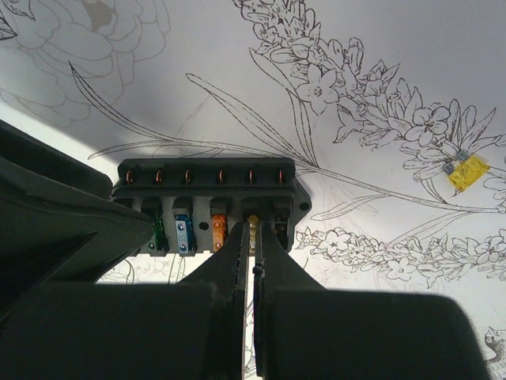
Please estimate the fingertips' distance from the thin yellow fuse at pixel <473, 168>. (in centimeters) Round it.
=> About 13 cm.
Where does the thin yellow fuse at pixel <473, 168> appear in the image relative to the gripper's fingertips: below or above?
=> Above.
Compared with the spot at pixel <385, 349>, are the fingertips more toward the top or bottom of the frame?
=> Top.
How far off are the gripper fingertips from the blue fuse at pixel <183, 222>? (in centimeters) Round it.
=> About 3 cm.
